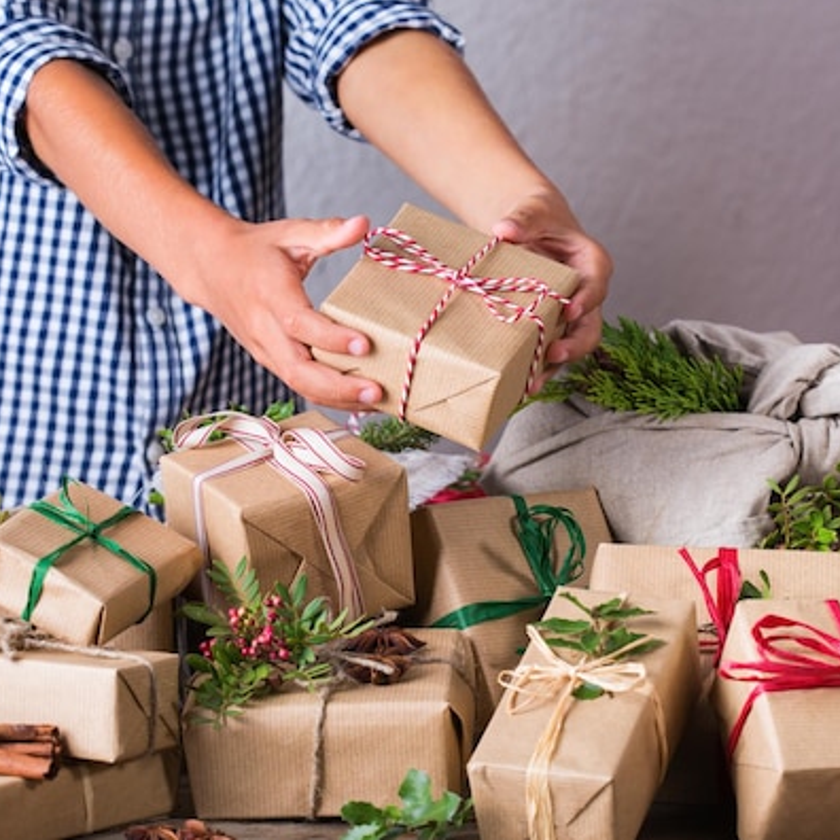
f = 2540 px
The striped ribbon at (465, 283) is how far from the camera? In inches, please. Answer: approx. 67.7 in
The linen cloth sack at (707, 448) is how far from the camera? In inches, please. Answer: approx. 72.5 in
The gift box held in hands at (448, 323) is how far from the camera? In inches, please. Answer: approx. 66.9 in
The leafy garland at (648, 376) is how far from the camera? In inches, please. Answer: approx. 75.6 in
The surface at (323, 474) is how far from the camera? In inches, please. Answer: approx. 67.1 in
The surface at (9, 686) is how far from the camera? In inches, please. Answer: approx. 62.0 in
